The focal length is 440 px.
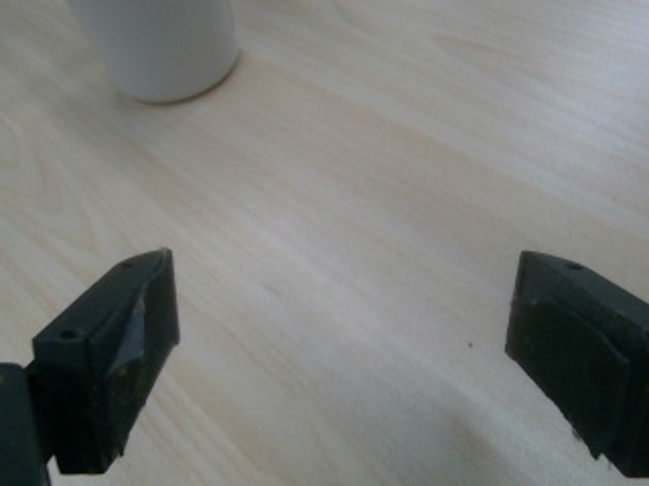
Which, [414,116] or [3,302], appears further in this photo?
[414,116]

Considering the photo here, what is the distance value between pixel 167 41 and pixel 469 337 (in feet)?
0.57

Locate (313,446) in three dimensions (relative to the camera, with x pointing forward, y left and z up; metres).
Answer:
(0.129, 0.003, -0.060)

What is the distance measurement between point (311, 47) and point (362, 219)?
118mm

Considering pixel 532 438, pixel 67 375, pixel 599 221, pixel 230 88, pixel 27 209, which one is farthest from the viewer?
pixel 230 88

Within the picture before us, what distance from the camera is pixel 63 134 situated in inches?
8.51

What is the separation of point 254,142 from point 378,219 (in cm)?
7.1

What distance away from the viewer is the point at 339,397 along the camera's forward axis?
5.38 inches

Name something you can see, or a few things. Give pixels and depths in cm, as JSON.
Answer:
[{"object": "cup", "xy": [159, 47], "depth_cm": 19.2}]

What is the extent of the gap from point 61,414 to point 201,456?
0.249 ft

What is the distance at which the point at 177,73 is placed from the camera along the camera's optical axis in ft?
0.67

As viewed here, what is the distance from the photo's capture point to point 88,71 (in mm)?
245

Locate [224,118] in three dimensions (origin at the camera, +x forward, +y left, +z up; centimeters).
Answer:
(21.2, 4.9, 6.1)

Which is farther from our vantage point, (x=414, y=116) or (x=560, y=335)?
(x=414, y=116)

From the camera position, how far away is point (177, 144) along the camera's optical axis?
204 millimetres

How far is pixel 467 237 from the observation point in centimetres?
16.4

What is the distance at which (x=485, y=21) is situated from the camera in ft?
0.78

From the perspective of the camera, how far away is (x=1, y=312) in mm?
162
